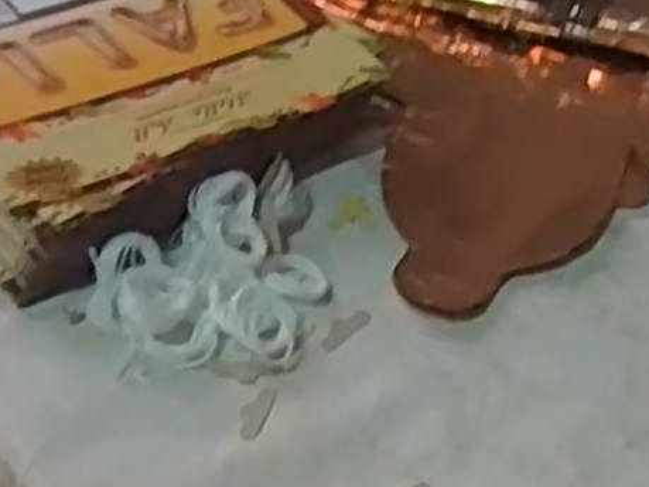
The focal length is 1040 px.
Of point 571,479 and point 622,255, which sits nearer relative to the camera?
point 571,479

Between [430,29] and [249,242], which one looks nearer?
[249,242]

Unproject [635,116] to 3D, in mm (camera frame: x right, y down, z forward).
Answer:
(173, -70, 567)

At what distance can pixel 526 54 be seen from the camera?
0.61m

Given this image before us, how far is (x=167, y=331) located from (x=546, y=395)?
15.9 cm

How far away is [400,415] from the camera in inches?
16.74

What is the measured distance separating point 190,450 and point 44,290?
0.10 m

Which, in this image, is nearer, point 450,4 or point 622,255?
point 622,255

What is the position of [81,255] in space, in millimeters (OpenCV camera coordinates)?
(-98, 4, 435)

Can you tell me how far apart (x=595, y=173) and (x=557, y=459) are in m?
0.17

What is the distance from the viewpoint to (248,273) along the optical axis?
45.8cm

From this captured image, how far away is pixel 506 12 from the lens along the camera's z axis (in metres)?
0.61

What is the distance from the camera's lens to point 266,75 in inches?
19.85

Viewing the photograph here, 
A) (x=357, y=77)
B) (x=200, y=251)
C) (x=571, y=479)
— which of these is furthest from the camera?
(x=357, y=77)

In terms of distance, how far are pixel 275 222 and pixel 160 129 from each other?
0.07 m

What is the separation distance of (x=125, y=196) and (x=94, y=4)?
14.2 centimetres

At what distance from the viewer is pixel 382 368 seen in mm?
442

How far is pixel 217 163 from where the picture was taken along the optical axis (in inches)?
18.68

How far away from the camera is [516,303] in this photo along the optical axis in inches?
18.49

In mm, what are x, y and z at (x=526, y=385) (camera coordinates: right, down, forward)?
(85, 60, 440)

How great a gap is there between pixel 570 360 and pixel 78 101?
0.25 meters

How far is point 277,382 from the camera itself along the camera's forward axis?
1.427 feet

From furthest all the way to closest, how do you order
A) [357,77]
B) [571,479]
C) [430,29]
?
[430,29] > [357,77] > [571,479]
